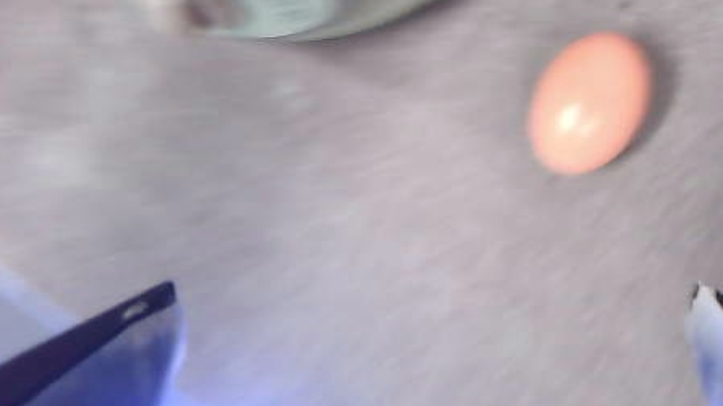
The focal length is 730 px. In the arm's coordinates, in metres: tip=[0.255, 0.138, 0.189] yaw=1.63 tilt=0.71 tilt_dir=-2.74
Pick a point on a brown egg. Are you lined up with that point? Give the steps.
Brown egg: pixel (592, 94)
Where the gripper would land if it went straight down: (555, 347)
Gap right in the picture: about 0.023 m
Gap up in the picture: about 0.094 m
Picture right, in the arm's axes = (cos(yaw), sin(yaw)) = (cos(1.63), sin(1.63)) = (-0.059, 0.998)
Picture up, in the arm's axes = (-sin(yaw), cos(yaw)) = (-0.998, -0.059)
Move = gap right * picture right + gap up * picture up = 0.023 * (-0.059, 0.998) + 0.094 * (-0.998, -0.059) = (-0.095, 0.017) m
New position = tip + move = (0.255, 0.138) + (-0.095, 0.017) = (0.160, 0.155) m
Length of the move = sqrt((-0.095)^2 + 0.017^2) = 0.097 m
Lined up (within 0.02 m)? 0.097 >= 0.02, so no
